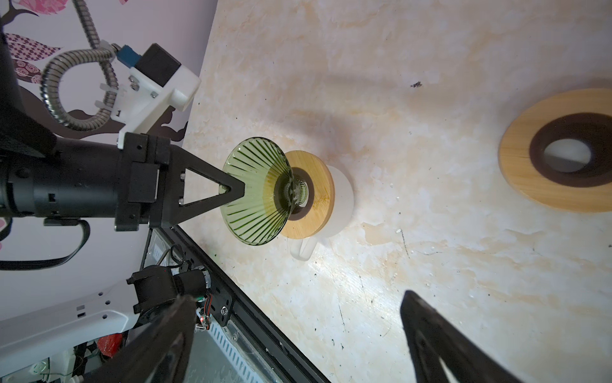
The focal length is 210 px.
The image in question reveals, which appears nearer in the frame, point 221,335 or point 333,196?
point 333,196

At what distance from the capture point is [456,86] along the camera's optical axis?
25.7 cm

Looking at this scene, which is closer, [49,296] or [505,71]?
[505,71]

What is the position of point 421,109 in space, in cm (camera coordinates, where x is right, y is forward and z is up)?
(16.1, 27.6, 8.7)

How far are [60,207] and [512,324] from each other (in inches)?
16.06

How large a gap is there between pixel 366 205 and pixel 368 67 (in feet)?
0.629

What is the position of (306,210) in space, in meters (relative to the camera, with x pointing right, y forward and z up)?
(0.010, 0.248, -0.031)

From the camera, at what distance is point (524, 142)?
0.203 meters

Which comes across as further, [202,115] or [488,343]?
[202,115]

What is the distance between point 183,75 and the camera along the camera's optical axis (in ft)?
0.651

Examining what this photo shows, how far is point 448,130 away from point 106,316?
0.537 m

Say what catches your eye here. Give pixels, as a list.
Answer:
- loose wooden ring (563,149)

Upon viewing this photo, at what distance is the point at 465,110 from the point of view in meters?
0.250

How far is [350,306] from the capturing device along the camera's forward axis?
31.0cm

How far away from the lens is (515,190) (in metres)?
0.223

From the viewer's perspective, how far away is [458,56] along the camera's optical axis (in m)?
0.259

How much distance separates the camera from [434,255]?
257 millimetres

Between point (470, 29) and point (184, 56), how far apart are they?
643 mm
